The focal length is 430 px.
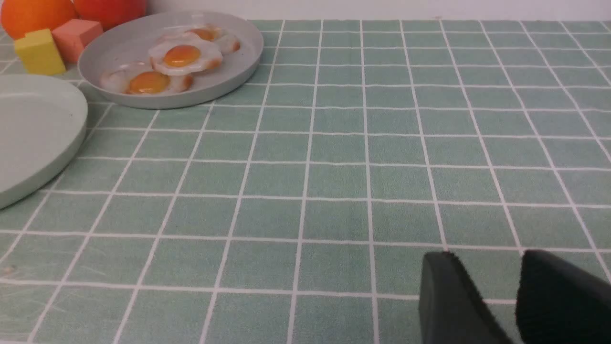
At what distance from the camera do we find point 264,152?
0.361 metres

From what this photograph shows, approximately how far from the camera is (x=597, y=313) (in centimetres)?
8.4

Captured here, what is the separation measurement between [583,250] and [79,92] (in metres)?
0.423

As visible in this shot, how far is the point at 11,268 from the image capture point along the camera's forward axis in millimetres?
279

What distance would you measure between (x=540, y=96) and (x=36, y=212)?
44.1 centimetres

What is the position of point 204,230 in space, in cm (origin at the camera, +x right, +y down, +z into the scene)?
(-7.6, 3.5, 30.0)

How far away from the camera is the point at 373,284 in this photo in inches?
10.47

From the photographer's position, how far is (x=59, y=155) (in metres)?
0.335

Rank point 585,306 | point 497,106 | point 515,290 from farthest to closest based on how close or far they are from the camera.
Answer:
point 497,106 → point 515,290 → point 585,306

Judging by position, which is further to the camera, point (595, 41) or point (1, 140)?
point (595, 41)

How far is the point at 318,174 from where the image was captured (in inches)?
13.37

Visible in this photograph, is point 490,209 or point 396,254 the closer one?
point 396,254

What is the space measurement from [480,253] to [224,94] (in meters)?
0.277

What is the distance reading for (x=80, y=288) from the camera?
26.8cm

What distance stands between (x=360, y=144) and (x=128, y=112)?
0.720 feet

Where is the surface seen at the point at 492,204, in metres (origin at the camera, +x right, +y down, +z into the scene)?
(0.128, 0.018, 0.313)

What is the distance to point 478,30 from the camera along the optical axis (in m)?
0.520

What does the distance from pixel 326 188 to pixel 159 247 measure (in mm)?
125

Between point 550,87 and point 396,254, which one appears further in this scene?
point 550,87

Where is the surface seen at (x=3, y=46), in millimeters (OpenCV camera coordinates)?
(-364, -156, 505)

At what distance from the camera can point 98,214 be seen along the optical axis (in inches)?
12.36

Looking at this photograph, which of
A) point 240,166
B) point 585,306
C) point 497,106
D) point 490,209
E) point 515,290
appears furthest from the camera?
point 497,106

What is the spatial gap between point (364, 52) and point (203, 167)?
9.49 inches
